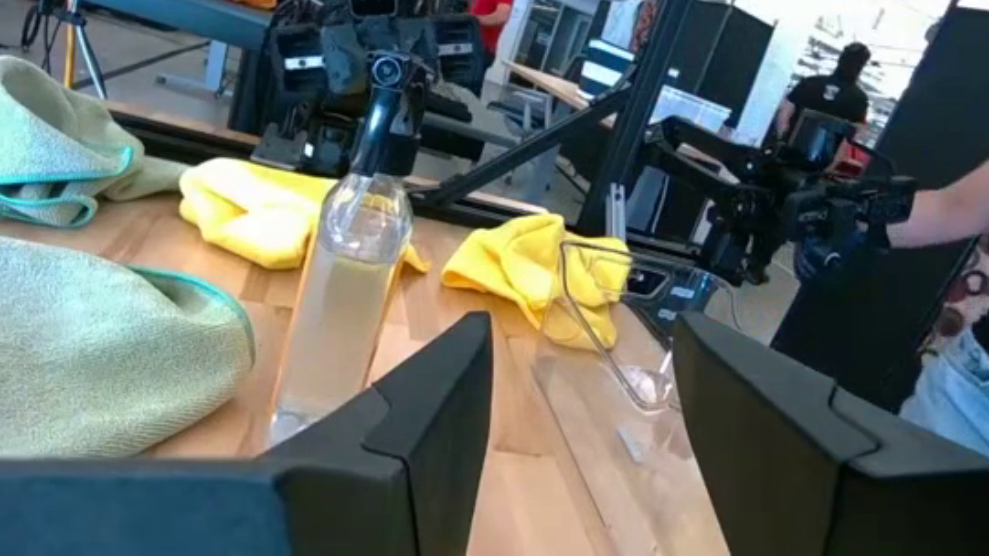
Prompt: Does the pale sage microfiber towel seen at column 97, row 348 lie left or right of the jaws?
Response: left

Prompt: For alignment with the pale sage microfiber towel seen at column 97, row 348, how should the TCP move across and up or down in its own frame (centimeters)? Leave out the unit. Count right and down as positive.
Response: [-24.2, 10.9]

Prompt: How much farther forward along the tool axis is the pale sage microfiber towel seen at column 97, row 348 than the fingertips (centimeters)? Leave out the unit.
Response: 17.5

